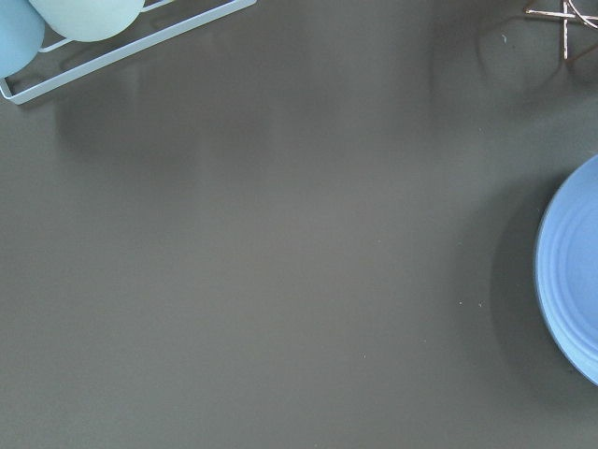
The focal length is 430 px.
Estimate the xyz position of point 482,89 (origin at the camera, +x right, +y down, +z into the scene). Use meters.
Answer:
(0.164, -0.123, 0.388)

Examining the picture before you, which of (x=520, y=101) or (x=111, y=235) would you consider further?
(x=520, y=101)

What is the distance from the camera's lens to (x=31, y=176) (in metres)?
0.36

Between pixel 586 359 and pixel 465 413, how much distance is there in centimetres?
11.2

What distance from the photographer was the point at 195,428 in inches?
14.23

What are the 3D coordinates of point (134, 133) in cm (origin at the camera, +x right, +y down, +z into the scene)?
(-14.0, -8.0, 36.9)

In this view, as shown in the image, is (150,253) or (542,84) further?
(542,84)

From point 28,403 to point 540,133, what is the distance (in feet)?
1.63

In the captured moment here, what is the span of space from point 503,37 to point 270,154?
0.24m

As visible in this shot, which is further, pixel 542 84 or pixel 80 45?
pixel 542 84

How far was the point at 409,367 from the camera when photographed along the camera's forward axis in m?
0.37

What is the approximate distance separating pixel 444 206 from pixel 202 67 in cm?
24.2

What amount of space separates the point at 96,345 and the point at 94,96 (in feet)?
0.69

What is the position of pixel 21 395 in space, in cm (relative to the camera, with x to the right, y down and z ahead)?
(-22.8, 13.8, 35.4)

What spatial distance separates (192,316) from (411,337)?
188mm

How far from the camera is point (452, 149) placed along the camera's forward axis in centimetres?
38.5

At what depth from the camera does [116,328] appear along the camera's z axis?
14.22 inches

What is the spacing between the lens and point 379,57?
38.4cm

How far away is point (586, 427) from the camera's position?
382 millimetres

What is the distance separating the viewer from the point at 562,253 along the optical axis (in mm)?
383

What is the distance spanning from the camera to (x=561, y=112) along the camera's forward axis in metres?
0.39
